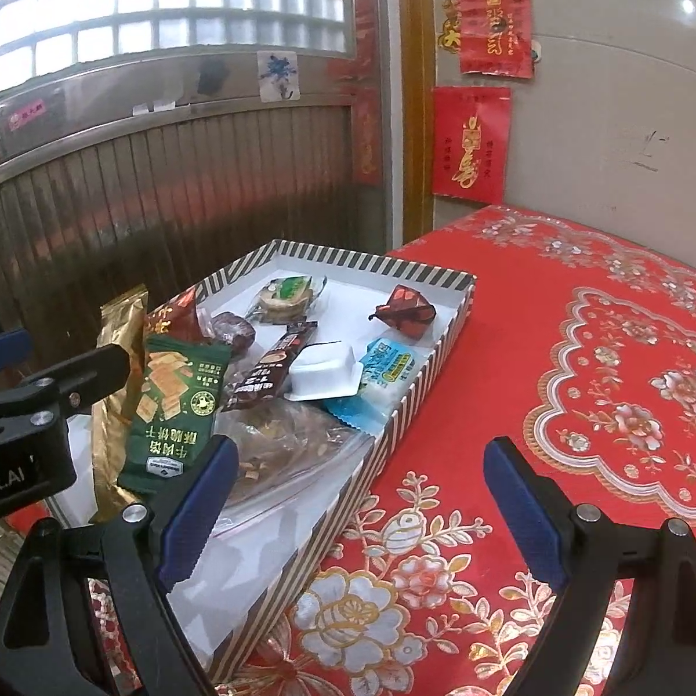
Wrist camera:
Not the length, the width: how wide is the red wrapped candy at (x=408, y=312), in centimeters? The true width of the red wrapped candy at (x=408, y=312) is 4 centimeters.
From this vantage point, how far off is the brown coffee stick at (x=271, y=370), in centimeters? Seen from the camera, the brown coffee stick at (x=271, y=370) lies at a depth of 19 centimeters.
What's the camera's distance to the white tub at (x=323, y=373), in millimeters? Seen from the camera, the white tub at (x=323, y=373) lies at a depth of 188 millimeters.
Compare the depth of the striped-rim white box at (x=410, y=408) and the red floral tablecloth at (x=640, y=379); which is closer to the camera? Measured from the camera, the closer of the striped-rim white box at (x=410, y=408) and the red floral tablecloth at (x=640, y=379) is the striped-rim white box.
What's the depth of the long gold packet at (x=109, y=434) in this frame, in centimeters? In camera coordinates, the long gold packet at (x=109, y=434) has a depth of 16 centimeters.
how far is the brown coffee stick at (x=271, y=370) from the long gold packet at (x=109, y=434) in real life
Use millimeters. The actual distance between the long gold packet at (x=109, y=434) and the brown coffee stick at (x=271, y=370) is close to 103 millimeters.
